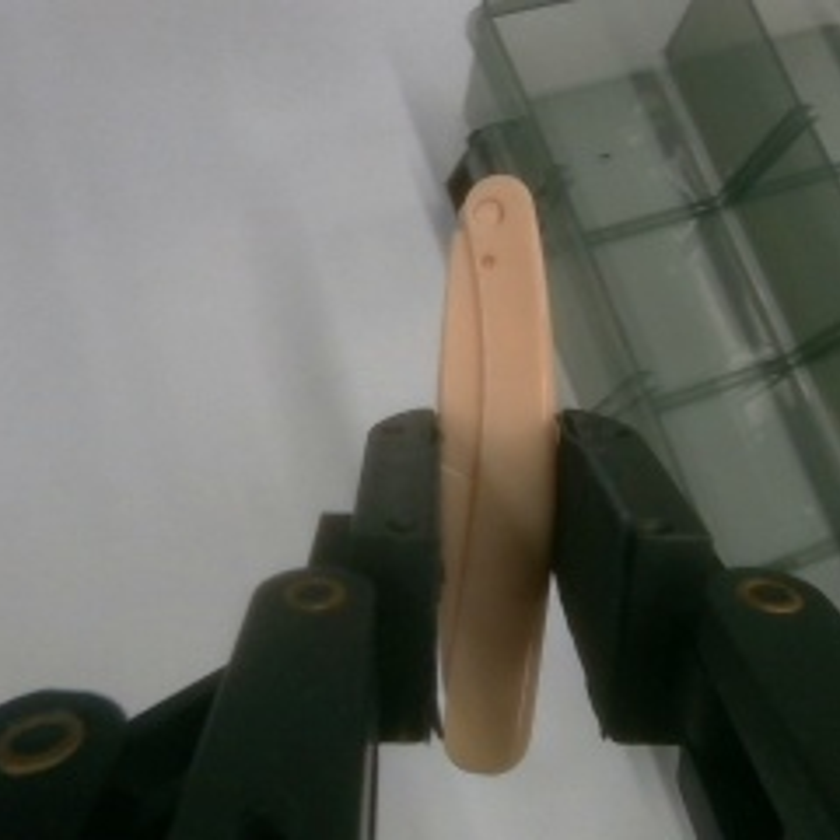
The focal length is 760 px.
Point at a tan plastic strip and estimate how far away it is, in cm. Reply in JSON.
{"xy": [495, 386], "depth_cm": 8.6}
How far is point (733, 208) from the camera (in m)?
0.209
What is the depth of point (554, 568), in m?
0.090
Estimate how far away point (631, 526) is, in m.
0.070
